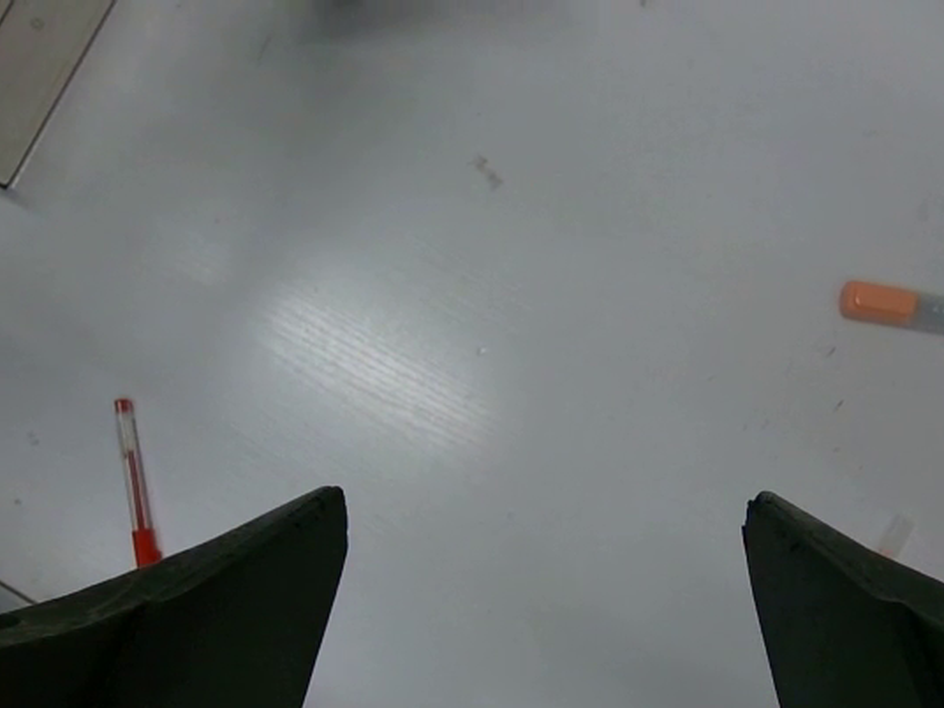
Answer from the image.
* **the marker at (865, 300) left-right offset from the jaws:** 20.0 cm to the right
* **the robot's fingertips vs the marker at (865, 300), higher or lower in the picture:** lower
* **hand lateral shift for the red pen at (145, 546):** 26.1 cm to the left
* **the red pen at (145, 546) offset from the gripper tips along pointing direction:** 13.1 cm
